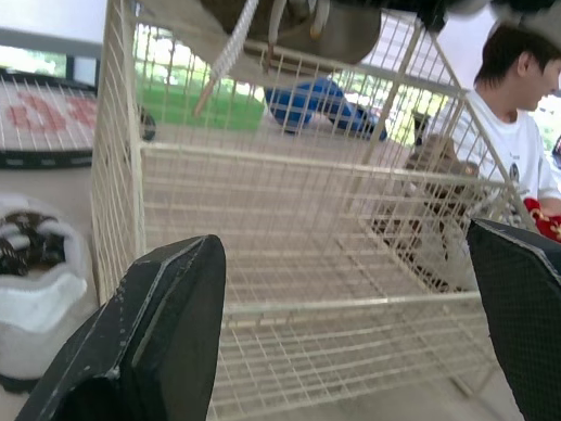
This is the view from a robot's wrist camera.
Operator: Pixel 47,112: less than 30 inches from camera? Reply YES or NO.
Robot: YES
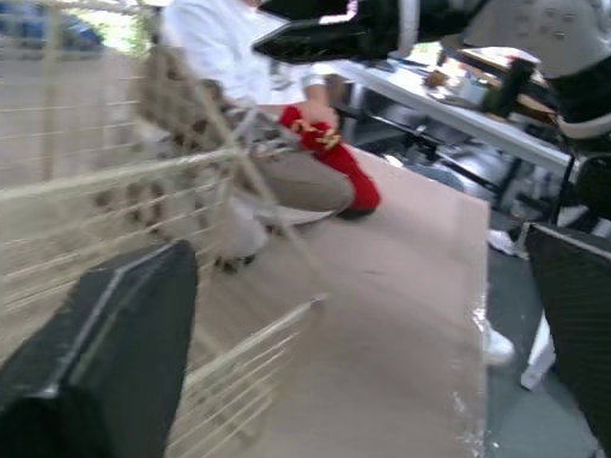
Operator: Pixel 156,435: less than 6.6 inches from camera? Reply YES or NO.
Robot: YES
